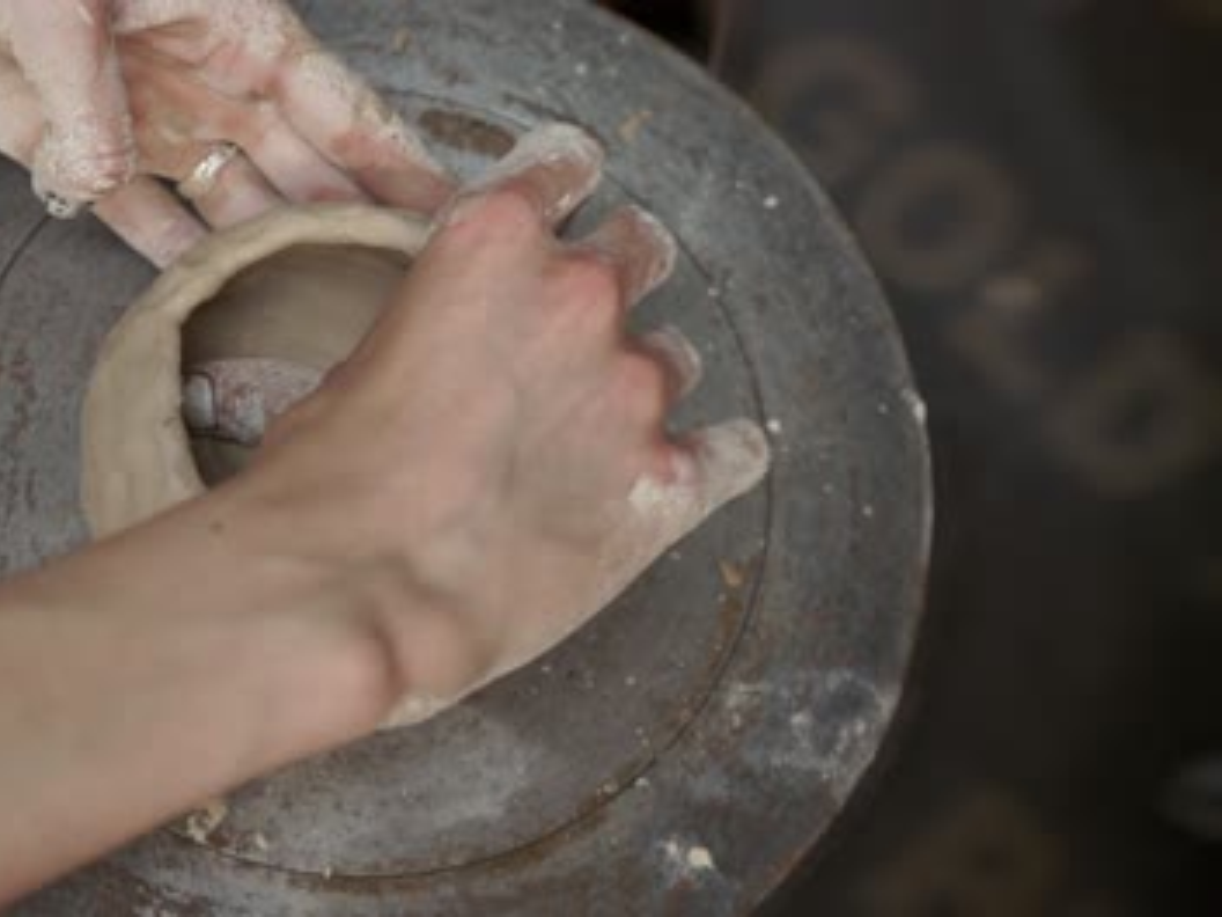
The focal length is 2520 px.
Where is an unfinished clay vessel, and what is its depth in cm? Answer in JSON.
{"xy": [230, 324], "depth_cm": 68.1}
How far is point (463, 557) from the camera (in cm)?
62.4
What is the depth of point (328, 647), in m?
0.59
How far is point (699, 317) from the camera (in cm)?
71.8
